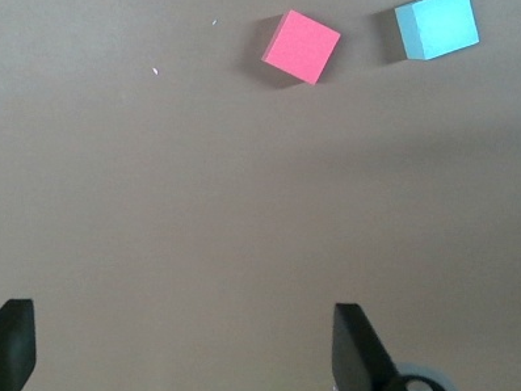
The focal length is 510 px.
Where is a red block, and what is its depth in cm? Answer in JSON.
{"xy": [301, 46], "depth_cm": 54.1}
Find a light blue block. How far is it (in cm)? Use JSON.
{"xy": [438, 26], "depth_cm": 53.8}
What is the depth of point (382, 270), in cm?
64.9
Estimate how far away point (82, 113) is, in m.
0.617
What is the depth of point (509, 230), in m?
0.637
